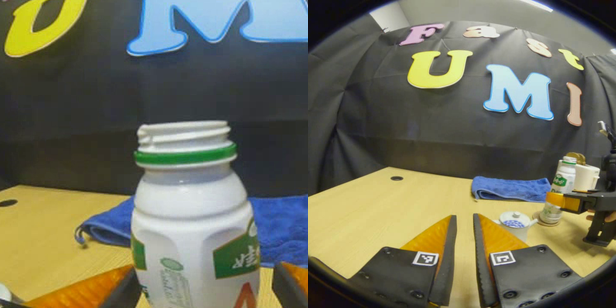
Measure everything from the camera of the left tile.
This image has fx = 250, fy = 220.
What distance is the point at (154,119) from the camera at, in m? 0.461
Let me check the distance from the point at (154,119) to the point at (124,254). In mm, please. 278
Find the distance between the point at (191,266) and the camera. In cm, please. 8.9
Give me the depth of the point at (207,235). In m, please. 0.087
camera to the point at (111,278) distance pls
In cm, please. 12.0
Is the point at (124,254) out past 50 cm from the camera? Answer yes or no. no
